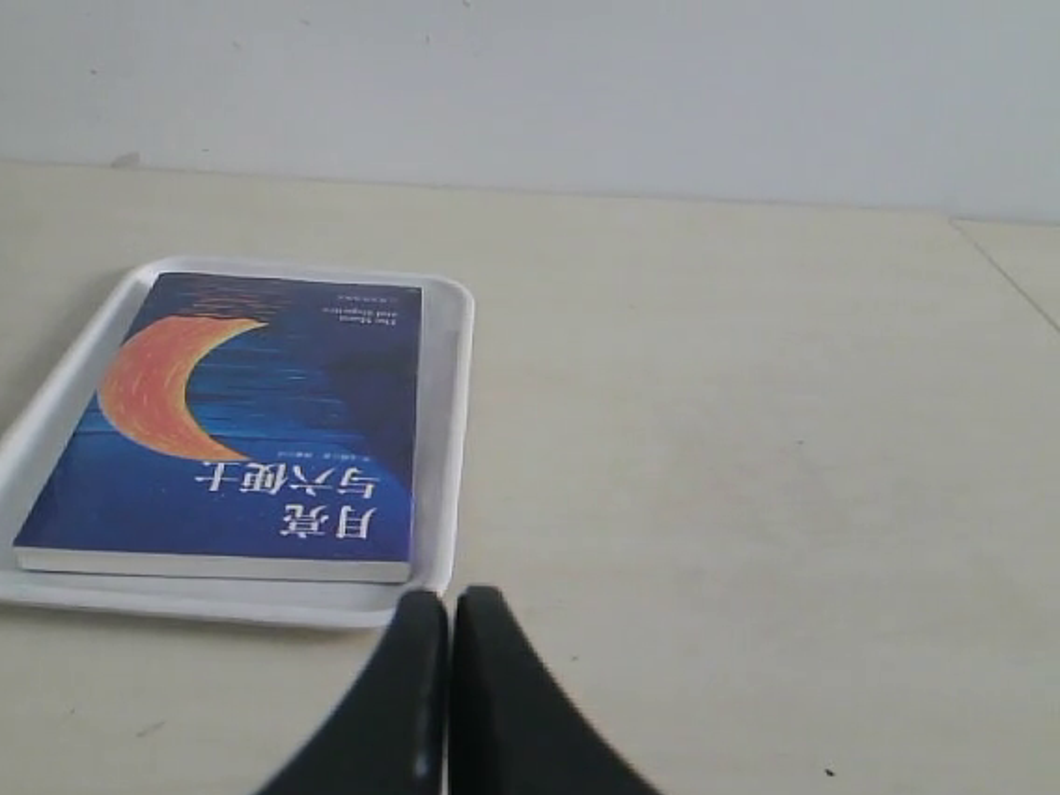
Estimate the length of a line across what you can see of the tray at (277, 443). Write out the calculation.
Physical size ~ 19.5 cm
Edge pixels: (14, 423), (461, 458)
Size in the image = sqrt((461 - 14)**2 + (458 - 423)**2) = 448 px
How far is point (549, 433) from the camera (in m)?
0.437
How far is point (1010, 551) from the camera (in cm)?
38.9
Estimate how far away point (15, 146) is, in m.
0.650
